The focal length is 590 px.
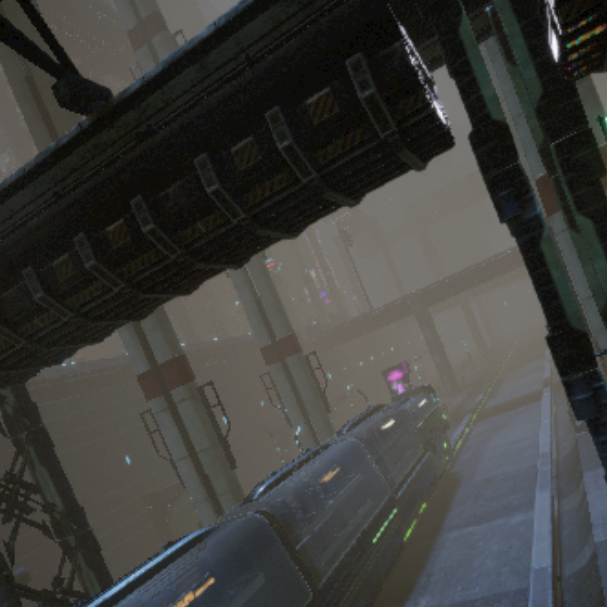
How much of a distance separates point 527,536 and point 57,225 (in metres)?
18.7

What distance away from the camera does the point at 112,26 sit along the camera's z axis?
55528 millimetres

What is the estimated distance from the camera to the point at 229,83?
391 inches

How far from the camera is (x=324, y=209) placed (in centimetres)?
1101

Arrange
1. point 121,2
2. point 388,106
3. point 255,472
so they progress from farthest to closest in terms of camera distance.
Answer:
point 255,472, point 121,2, point 388,106

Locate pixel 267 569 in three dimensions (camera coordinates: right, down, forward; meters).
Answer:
(-0.97, 7.14, 14.74)

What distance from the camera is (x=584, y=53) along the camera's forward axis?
8967 millimetres

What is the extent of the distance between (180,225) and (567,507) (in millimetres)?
18824

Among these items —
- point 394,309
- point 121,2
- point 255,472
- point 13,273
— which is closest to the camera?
point 13,273

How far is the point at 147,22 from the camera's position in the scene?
34.4 meters

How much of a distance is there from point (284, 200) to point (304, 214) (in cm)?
90

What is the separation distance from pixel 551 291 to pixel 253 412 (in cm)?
4452

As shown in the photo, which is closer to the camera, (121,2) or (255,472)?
(121,2)

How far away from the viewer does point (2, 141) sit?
62759 mm

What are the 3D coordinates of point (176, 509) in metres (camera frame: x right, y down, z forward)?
(-8.35, 13.57, 37.08)

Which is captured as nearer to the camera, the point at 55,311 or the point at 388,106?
the point at 388,106

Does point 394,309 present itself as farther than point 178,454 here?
Yes

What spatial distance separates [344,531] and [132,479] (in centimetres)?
2159

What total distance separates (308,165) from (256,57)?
1561mm

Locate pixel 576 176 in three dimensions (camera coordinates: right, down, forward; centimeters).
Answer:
(361, -161, 795)

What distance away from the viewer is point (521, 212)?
27.0 feet

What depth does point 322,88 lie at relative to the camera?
9.26 metres

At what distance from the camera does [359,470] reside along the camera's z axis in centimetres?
2240
